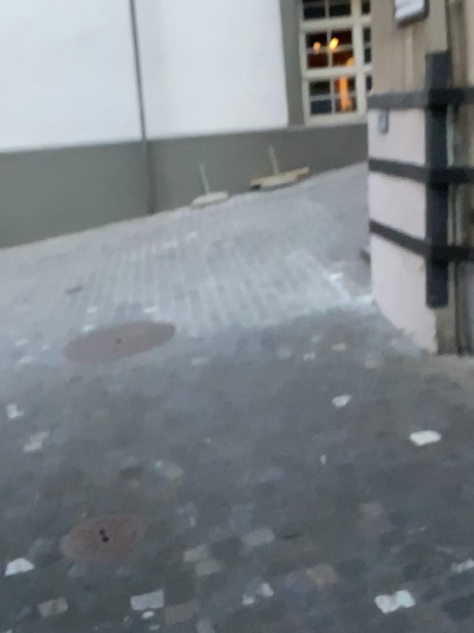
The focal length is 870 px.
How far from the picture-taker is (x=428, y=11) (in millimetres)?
3944

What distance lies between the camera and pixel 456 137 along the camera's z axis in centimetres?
406

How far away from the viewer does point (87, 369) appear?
4.63 meters

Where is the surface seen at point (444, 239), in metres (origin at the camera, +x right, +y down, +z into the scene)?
(1.00, -0.38, 4.23)

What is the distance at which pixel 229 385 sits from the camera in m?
4.08

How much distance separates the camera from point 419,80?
13.4 feet

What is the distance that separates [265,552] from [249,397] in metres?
1.24

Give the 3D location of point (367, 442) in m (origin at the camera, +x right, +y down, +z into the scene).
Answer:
(0.48, 0.46, 3.29)

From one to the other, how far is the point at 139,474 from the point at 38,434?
73cm

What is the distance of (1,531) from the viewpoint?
3.07 metres

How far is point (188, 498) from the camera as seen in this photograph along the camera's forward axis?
3094 mm

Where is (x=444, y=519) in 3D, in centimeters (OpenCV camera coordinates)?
(62, 61, 273)

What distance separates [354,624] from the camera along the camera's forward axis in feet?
7.63

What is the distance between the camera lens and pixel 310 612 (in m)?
2.40
